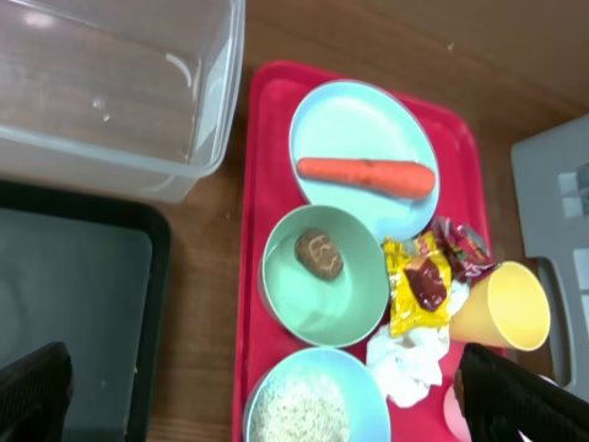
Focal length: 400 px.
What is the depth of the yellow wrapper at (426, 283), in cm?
33.4
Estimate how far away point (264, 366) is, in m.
0.34
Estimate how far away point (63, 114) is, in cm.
33.5
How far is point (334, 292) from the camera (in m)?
0.37
